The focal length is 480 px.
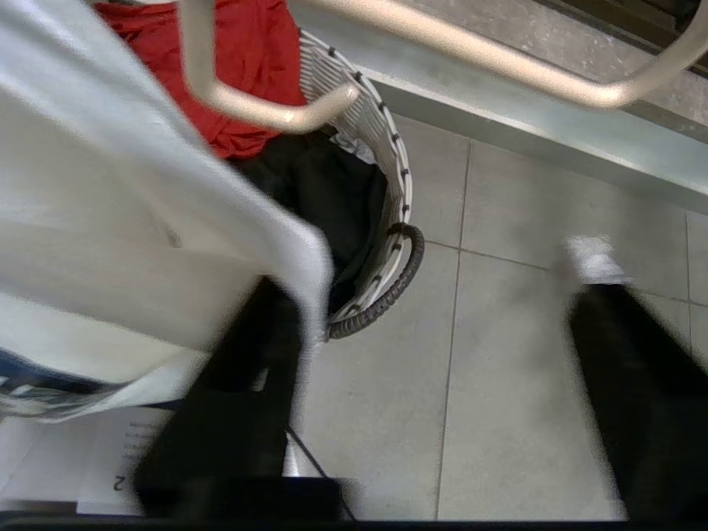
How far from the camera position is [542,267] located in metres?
0.94

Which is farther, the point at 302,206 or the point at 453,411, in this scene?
the point at 453,411

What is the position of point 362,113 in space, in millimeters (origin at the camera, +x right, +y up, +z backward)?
(11, 174, -548)

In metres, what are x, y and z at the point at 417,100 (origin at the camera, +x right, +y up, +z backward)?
(0.117, 0.303, -0.867)

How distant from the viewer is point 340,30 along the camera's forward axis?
74.8 cm

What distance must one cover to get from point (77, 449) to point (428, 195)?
662mm

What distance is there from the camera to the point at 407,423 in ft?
2.62

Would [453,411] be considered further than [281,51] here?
Yes

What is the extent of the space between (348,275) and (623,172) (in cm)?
80.3

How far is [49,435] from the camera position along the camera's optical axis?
18.02 inches

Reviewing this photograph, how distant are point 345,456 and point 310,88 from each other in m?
0.55

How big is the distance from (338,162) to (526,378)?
59.6 centimetres

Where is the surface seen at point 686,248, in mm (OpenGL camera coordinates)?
(789, 40, -1056)

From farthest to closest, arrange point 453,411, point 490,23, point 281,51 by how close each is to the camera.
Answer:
point 453,411, point 490,23, point 281,51

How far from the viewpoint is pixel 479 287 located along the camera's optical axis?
0.89m

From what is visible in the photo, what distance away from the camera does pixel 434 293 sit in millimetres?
863

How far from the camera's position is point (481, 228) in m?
0.92

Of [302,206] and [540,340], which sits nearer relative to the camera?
[302,206]

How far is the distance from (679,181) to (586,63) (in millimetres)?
470

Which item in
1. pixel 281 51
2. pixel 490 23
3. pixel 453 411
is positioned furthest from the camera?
pixel 453 411

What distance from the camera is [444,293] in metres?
0.87

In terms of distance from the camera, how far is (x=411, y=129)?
91.6 cm

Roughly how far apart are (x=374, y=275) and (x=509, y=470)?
0.57 m
